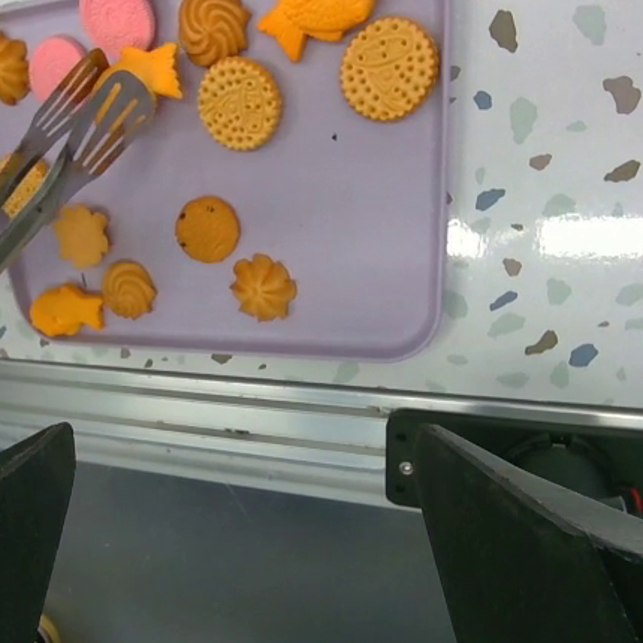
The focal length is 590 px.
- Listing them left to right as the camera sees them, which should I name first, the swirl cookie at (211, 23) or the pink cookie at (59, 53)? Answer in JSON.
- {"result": "the pink cookie"}
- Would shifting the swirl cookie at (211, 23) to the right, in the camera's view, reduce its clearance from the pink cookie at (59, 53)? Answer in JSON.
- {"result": "no"}
